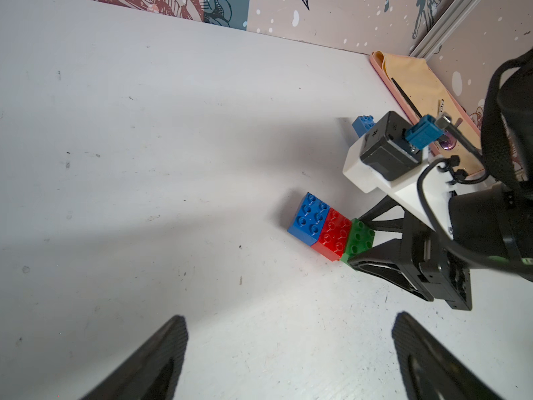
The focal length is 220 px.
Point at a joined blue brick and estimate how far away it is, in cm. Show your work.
Position in the image: (310, 217)
Edges: (300, 239), (319, 200)
Size in the image = sqrt((319 - 300)**2 + (239 - 200)**2) = 43 px
Actual size ~ 5.0 cm
Depth = focal length * actual size / size in the image = 220 * 5.0 / 43 = 25.6 cm
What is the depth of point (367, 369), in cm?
24.1
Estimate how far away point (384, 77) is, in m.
0.570
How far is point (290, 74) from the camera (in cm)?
43.2
